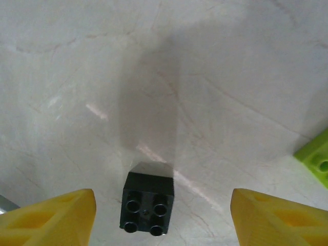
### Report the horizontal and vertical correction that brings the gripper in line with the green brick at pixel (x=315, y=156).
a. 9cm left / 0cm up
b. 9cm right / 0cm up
b.

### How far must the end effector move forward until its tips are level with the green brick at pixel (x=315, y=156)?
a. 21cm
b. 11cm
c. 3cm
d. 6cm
c.

